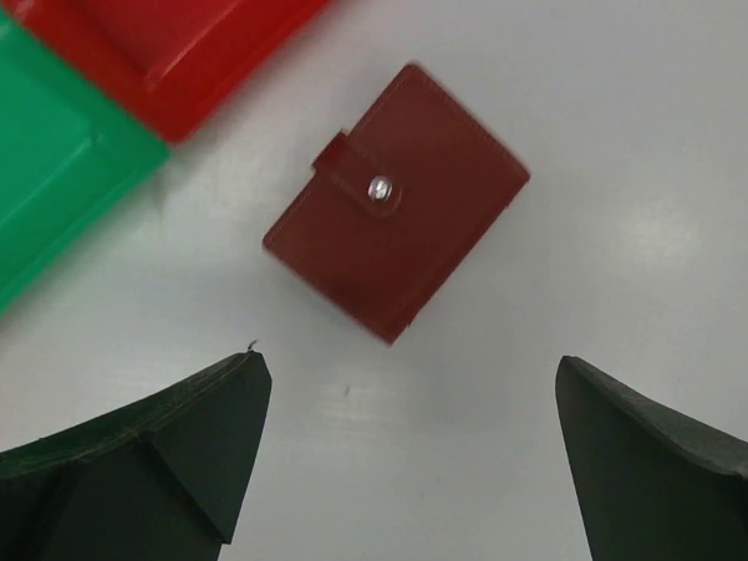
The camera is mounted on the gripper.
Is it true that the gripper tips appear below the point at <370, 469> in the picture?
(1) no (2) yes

1

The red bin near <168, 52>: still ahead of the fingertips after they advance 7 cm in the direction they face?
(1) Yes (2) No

1

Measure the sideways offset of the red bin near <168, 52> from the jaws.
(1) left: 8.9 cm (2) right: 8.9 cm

1

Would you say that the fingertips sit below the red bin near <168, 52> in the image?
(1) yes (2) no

1

